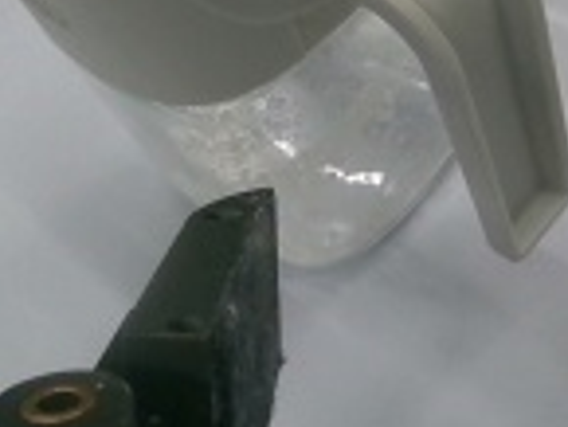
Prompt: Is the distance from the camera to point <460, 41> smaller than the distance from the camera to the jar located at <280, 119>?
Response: Yes

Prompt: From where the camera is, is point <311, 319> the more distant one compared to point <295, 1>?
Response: Yes

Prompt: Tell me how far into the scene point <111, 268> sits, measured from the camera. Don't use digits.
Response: Two hundred twenty-eight millimetres

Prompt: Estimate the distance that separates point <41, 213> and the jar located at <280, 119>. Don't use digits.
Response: Seventy-two millimetres

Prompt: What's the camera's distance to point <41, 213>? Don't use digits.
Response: Two hundred forty-seven millimetres

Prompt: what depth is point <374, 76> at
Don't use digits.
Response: Two hundred thirty-two millimetres

